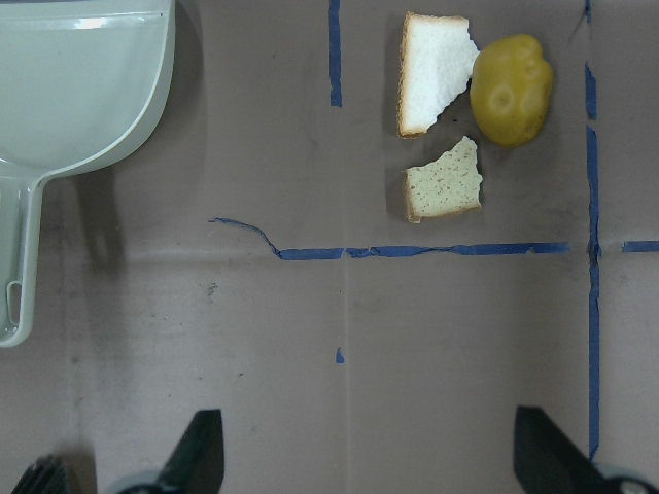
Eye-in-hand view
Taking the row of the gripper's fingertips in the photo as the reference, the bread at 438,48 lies above it.
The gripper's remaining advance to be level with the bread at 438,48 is 0.29 metres.
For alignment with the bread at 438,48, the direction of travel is right.
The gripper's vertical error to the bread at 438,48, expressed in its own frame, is 0.20 metres up.
